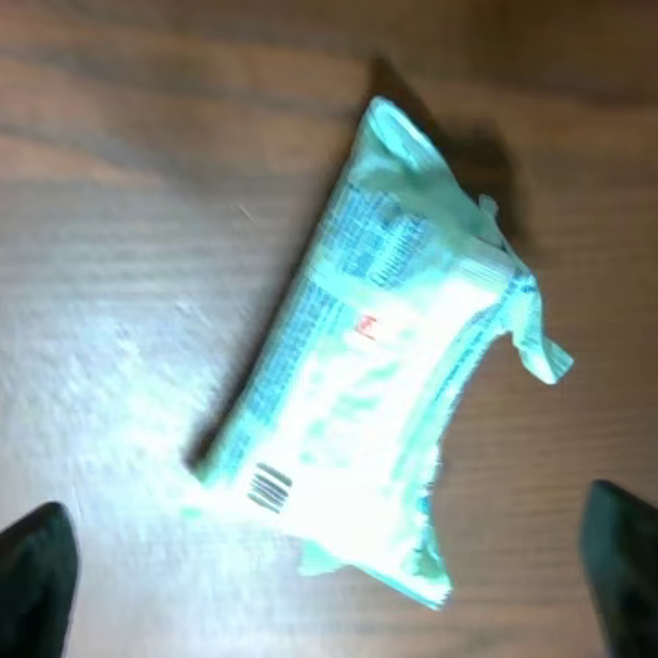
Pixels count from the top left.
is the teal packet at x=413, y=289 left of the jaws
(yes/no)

No

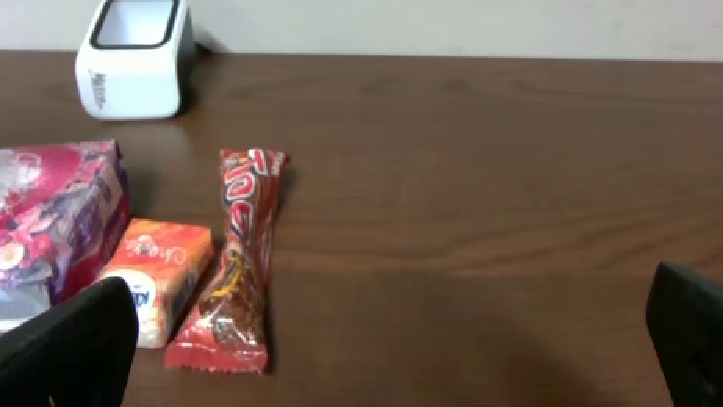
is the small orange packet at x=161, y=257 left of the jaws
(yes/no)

Yes

